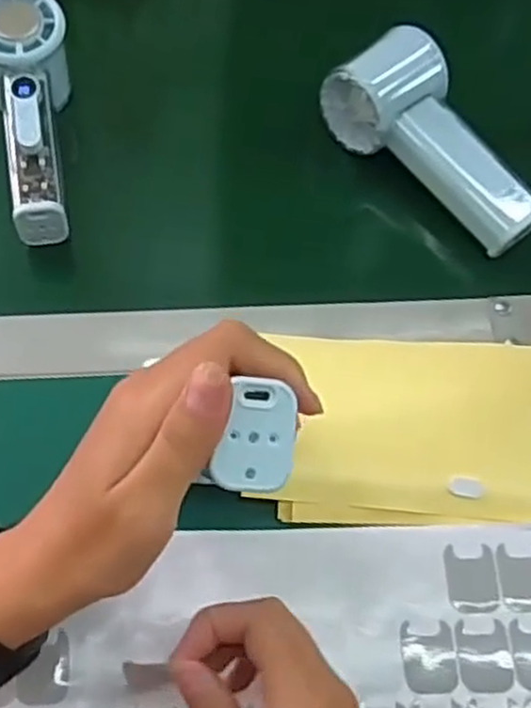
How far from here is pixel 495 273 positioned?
83.8 cm

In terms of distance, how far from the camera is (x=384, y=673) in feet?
1.175

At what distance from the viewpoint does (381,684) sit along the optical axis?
14.00 inches

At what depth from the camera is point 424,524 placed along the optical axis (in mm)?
394

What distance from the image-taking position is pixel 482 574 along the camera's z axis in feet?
1.261

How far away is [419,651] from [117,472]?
198 millimetres

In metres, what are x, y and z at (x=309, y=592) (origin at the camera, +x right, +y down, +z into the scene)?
(0.021, 0.122, 0.372)

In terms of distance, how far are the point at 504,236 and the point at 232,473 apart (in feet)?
0.907

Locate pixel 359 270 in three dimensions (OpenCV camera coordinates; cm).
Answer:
(11.3, -10.0, 99.0)

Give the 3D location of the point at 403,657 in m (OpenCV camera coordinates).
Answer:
(0.066, 0.150, 0.363)

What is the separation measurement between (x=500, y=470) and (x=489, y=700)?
118 millimetres

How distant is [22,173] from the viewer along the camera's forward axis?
0.442 m

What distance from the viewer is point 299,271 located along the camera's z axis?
1.099 meters

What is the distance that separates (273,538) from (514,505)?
0.128 meters

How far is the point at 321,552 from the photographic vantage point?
380mm

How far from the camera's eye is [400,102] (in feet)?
1.576

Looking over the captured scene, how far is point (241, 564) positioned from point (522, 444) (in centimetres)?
16.8

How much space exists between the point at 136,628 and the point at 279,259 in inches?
32.55
